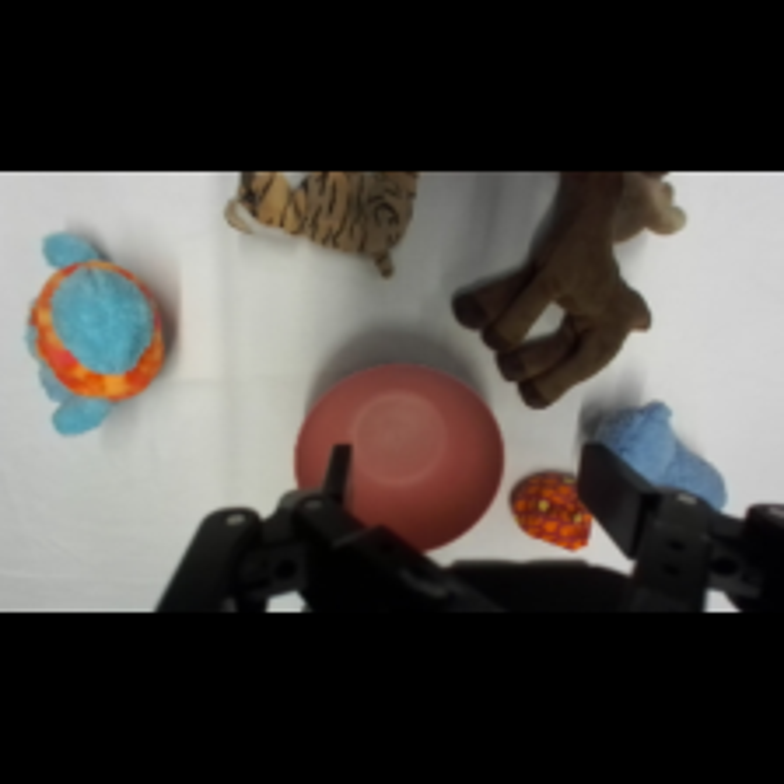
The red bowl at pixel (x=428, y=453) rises 56 mm from the table.
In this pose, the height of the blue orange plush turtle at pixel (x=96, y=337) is 89 mm.
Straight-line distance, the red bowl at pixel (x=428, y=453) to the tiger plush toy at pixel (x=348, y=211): 230 mm.
